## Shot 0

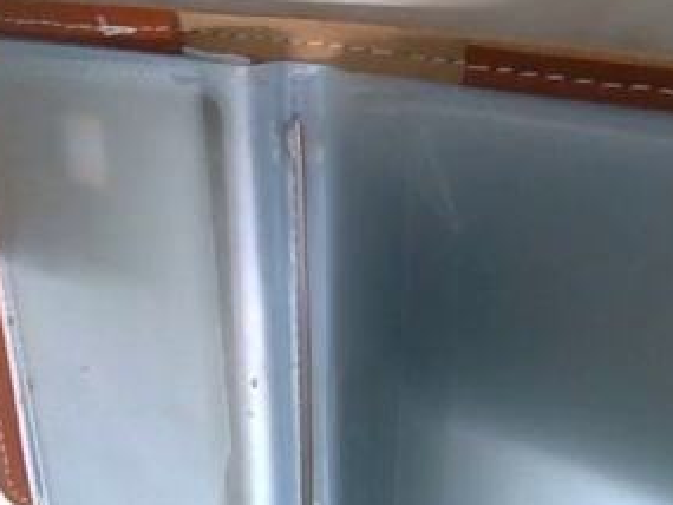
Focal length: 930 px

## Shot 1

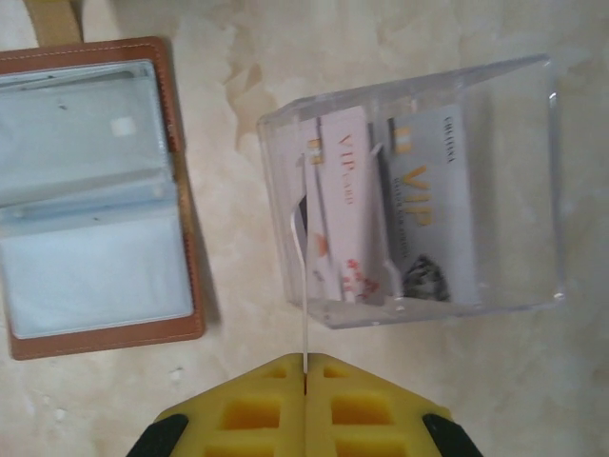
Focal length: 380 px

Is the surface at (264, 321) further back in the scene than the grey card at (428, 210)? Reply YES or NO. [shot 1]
YES
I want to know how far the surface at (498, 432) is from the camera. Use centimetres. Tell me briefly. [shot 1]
Looks like 23.8 cm.
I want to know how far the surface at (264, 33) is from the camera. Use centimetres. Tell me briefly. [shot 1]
Maybe 19.3 cm.
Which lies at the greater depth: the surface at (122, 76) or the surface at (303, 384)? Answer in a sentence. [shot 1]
I'd go with the surface at (122, 76).
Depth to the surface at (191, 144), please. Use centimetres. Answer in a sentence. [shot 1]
I'd say 20.0 cm.
